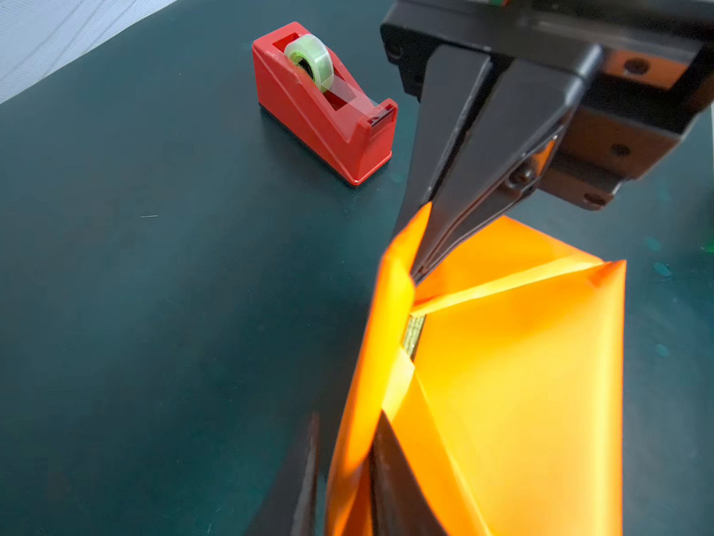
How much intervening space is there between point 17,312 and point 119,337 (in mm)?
79

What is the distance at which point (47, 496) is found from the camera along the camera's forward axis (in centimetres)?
17.8

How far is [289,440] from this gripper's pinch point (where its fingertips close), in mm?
138

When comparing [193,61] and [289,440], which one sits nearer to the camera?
[289,440]

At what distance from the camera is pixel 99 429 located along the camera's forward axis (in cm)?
19.4

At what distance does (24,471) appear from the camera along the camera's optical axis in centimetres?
18.0

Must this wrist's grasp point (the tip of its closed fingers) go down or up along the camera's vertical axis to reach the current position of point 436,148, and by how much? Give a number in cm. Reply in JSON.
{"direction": "up", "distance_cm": 8.7}

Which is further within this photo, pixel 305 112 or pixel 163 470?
pixel 305 112

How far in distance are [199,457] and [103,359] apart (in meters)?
0.10

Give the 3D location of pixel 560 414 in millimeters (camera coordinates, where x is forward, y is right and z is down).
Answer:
(129, 83, 56)

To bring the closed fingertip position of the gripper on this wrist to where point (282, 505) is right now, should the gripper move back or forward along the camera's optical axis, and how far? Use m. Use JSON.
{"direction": "back", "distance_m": 0.031}

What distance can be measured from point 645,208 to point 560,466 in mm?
358

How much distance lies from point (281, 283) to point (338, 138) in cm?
13.5

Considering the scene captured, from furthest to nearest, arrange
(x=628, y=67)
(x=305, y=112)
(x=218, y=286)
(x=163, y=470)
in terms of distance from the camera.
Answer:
(x=305, y=112), (x=218, y=286), (x=163, y=470), (x=628, y=67)

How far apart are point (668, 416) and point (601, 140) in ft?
0.90

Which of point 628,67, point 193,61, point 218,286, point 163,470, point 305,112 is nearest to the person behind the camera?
point 628,67

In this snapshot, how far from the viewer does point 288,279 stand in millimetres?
256

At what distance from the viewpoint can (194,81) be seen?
33.0 cm

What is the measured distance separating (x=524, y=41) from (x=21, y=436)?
0.33m

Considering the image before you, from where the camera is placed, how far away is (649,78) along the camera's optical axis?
3.55 inches

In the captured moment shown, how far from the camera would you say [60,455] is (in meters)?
0.19

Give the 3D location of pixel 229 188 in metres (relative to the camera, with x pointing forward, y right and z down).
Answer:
(0.282, -0.124, -0.072)

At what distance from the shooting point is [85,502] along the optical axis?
0.18m

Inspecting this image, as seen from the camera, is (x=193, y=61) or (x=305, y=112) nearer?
(x=305, y=112)

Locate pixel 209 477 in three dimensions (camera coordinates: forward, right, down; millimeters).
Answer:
(195, -97, 128)

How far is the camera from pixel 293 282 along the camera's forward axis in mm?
255

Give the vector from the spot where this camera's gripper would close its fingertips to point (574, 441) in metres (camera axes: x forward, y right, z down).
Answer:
(0.029, 0.091, 0.015)
